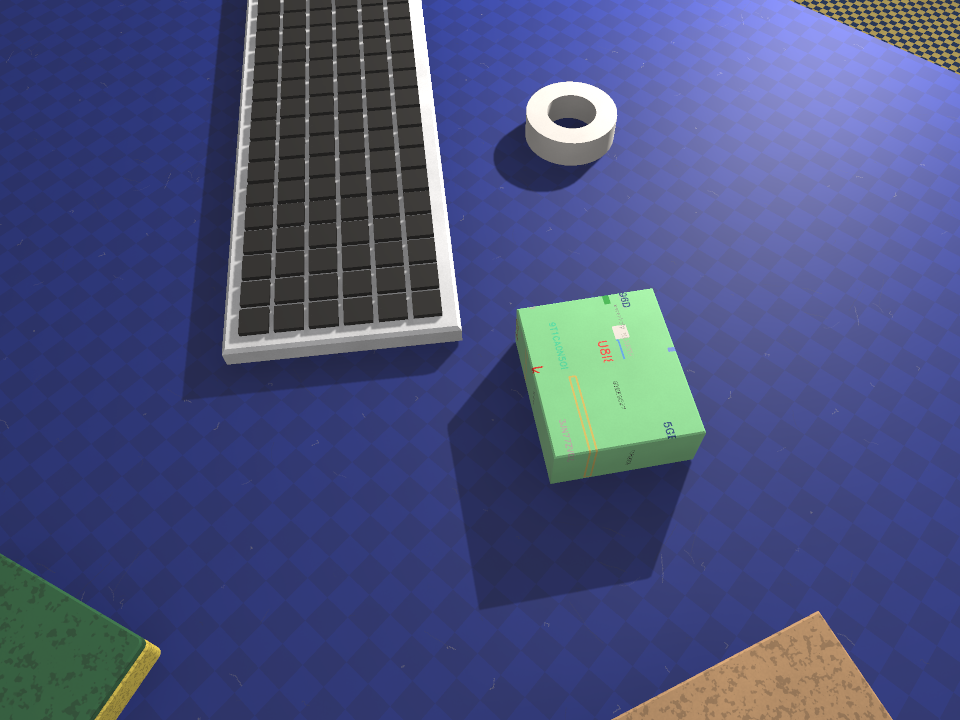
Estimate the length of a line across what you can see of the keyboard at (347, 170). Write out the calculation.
Physical size ≈ 12.9 cm
Edge pixels: (234, 182), (440, 161)
Size in pixels = √((440 − 234)² + (182 − 161)²) = 207 px
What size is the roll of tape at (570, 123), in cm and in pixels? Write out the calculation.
Physical size ≈ 5.7 cm
Edge pixels: (526, 121), (615, 125)
Size in pixels = √((615 − 526)² + (125 − 121)²) = 89 px
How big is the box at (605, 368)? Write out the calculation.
Physical size ≈ 9.2 cm
Edge pixels: (589, 298), (630, 469)
Size in pixels = √((630 − 589)² + (469 − 298)²) = 176 px
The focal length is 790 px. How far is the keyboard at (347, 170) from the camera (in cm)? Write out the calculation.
Distance from the camera = focal length × physical size ÷ size in pixels = 790 × 12.9 ÷ 207 = 49.2 cm
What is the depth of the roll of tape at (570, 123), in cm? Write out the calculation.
Distance from the camera = focal length × physical size ÷ size in pixels = 790 × 5.7 ÷ 89 = 50.6 cm
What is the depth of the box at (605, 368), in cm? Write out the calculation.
Distance from the camera = focal length × physical size ÷ size in pixels = 790 × 9.2 ÷ 176 = 41.3 cm
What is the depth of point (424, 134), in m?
0.51
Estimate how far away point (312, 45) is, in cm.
55.4
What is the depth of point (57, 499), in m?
0.39
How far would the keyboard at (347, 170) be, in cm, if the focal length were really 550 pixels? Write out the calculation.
Distance from the camera = focal length × physical size ÷ size in pixels = 550 × 12.9 ÷ 207 = 34.3 cm
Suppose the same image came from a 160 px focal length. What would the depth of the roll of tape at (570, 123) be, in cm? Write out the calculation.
Distance from the camera = focal length × physical size ÷ size in pixels = 160 × 5.7 ÷ 89 = 10.2 cm
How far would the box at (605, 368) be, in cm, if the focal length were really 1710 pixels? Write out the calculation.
Distance from the camera = focal length × physical size ÷ size in pixels = 1710 × 9.2 ÷ 176 = 89.4 cm
